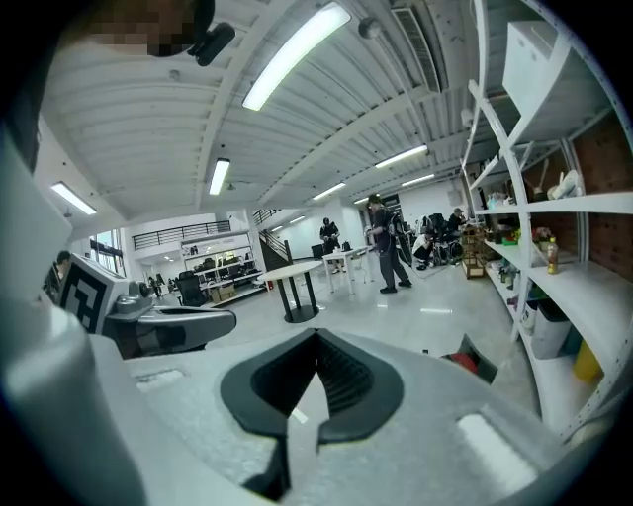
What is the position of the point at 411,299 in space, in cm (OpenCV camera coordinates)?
(128.9, 62.6, 181.5)

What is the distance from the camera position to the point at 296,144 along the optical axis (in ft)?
7.636

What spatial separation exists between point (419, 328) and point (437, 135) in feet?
13.277

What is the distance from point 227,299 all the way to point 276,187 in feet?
10.168

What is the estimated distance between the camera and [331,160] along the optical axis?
3136 millimetres

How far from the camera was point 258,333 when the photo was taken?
6.049 ft

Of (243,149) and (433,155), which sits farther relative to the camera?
(433,155)

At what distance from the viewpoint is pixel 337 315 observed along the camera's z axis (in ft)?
6.395

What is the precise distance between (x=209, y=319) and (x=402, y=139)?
4.063 m

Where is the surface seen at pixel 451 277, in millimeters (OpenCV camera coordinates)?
(2272, 388, 2037)

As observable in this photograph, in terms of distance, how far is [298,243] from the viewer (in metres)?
5.058

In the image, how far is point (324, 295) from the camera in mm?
2849

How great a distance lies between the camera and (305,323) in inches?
75.34

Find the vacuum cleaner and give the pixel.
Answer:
(465, 361)

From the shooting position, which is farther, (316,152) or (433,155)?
(433,155)

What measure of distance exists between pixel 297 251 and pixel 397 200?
4103 millimetres

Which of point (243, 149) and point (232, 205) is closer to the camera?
point (243, 149)

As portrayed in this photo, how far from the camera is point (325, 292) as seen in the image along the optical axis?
3.003 meters
